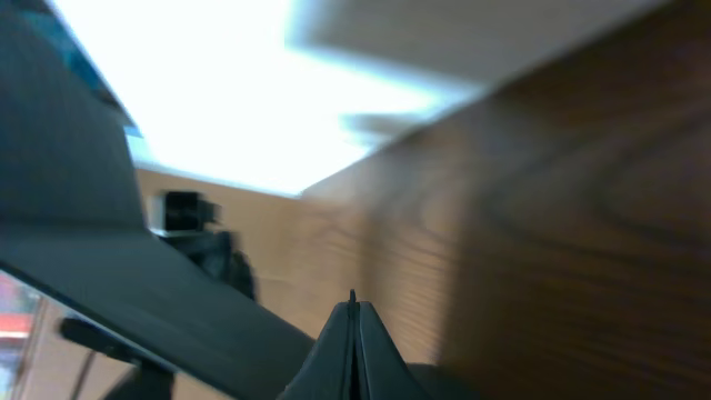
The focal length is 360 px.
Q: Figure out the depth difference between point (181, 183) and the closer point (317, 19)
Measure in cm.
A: Looks like 63.6 centimetres.
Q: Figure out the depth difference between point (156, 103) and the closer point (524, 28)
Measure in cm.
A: Looks like 24.4 centimetres.
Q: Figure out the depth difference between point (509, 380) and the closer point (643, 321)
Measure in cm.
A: Looks like 6.6 centimetres.
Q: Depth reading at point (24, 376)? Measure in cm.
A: I'd say 79.0 centimetres.
